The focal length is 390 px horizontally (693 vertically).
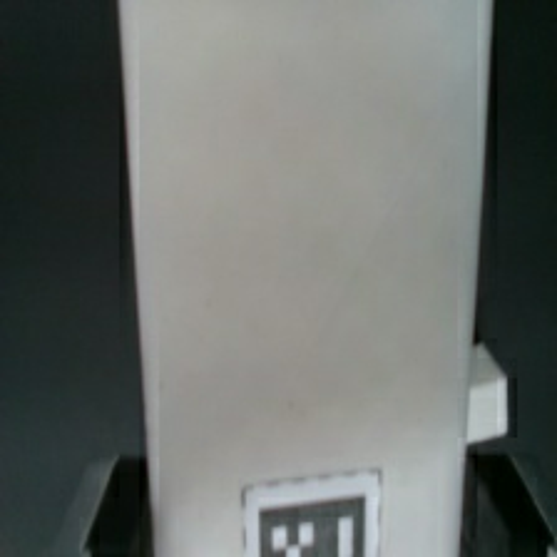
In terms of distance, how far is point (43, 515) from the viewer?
0.273 m

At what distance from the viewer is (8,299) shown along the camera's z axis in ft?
0.803

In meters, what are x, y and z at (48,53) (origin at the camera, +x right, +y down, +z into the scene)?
(-0.133, -0.071, 0.224)

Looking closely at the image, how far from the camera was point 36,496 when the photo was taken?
10.65 inches

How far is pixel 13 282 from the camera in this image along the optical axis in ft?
0.799

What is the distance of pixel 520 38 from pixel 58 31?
0.861 feet

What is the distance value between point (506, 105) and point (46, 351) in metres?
0.295

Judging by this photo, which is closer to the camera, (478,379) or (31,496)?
(478,379)

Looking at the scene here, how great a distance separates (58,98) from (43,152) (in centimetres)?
2.1

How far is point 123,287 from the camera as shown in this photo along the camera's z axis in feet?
0.806

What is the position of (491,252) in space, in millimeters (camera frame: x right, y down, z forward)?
(130, -8, 245)

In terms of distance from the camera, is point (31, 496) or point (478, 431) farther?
point (31, 496)

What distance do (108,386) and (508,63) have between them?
0.269 metres

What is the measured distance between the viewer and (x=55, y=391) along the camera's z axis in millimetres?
257

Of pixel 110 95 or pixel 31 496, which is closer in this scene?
pixel 110 95

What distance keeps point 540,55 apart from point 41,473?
13.71 inches

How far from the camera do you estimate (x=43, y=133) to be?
231 mm

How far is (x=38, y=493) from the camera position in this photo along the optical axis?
0.270 metres

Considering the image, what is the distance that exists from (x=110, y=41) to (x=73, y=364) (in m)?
0.118

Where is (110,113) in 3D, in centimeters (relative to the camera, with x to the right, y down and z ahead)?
(-10.0, -5.3, 22.9)

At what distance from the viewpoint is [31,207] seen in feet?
0.780
